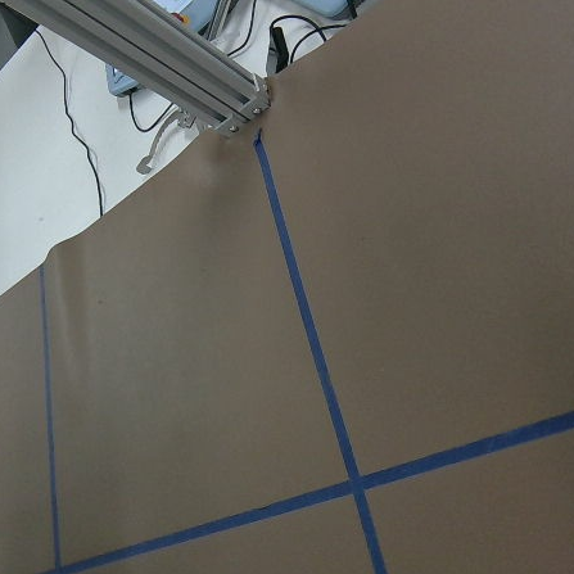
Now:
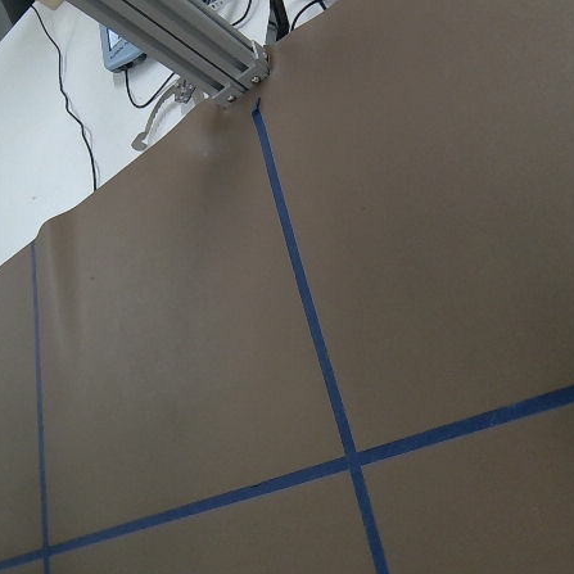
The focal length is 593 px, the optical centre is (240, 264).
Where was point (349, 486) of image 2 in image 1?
[354, 510]
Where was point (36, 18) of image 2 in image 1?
[40, 41]
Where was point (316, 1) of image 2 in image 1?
[315, 31]
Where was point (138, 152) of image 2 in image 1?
[143, 176]
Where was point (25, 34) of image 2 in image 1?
[30, 56]
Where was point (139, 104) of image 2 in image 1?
[143, 128]
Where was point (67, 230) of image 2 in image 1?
[75, 254]
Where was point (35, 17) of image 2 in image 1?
[39, 40]
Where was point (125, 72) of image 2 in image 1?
[129, 96]
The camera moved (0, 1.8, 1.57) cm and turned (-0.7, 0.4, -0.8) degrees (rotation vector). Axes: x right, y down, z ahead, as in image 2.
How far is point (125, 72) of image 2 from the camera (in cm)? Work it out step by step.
Same point in image 1: (129, 96)
Lens distortion: small
With the camera's turn undone = (129, 96) rotated by (0.7, -0.4, 0.8) degrees = (127, 86)
Shift in y = 86 - 72 = 14 px
Pixels from centre = 86 - 264 = -178 px
Depth = (focal length * move down - pixels from centre * move ahead) / shift = (593 * 1.8 - (-178) * 1.57) / 14 = (1067.4 - (-279.46)) / 14 = 1346.86 / 14 = 96.2 cm
